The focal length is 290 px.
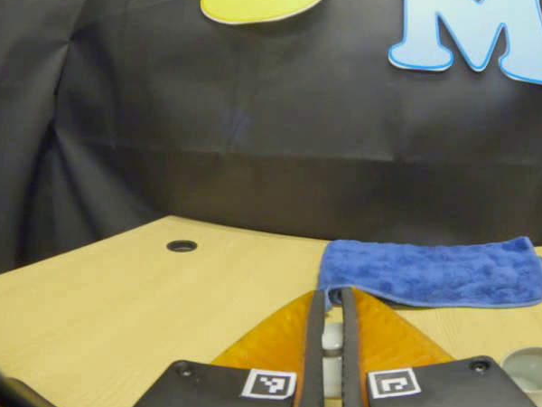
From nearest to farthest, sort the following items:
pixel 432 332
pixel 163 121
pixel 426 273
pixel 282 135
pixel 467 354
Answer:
pixel 467 354 → pixel 432 332 → pixel 426 273 → pixel 282 135 → pixel 163 121

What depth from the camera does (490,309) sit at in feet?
0.978

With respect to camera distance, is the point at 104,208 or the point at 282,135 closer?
the point at 282,135

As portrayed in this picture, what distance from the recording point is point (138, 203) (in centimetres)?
77.5

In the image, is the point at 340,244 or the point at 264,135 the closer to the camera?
the point at 340,244

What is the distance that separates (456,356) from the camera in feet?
0.746

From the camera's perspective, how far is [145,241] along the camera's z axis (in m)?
0.567

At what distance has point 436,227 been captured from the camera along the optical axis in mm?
543

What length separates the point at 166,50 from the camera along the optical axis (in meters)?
0.602

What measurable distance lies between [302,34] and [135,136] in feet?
1.643

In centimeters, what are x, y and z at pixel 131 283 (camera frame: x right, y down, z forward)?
(-21.4, 13.9, 38.9)

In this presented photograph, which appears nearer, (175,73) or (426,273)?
(426,273)

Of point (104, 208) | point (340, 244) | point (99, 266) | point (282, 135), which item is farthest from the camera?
point (104, 208)

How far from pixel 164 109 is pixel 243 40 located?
0.862 ft

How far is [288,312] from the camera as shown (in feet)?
0.412

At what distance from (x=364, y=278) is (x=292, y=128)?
1.186 ft

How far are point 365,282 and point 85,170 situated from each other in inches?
31.42

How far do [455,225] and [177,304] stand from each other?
1.794 feet

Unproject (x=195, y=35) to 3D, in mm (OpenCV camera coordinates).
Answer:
(-205, -434, 575)

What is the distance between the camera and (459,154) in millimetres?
483

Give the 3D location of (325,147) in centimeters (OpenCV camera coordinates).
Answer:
(10.8, -12.6, 56.9)

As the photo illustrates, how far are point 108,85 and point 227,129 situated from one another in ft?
1.395

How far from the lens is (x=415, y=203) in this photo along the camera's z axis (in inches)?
21.38
